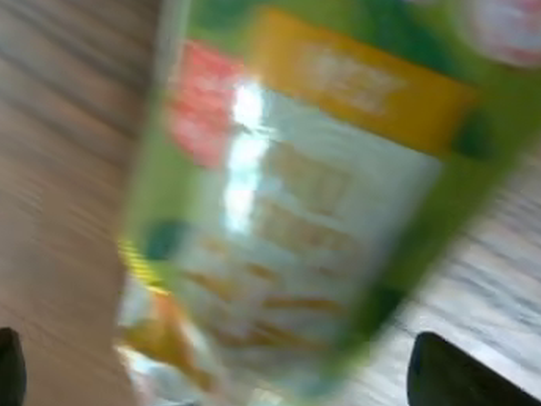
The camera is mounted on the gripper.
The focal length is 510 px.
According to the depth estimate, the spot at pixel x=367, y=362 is 14 centimeters from the camera.
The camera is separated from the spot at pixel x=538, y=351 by 13 centimeters.
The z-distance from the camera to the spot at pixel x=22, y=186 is 14 centimeters.
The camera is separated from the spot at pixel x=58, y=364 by 17 centimeters.
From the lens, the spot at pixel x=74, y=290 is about 15 centimeters away.
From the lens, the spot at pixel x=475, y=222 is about 12 centimeters away.
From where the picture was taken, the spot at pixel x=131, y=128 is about 12 centimeters away.
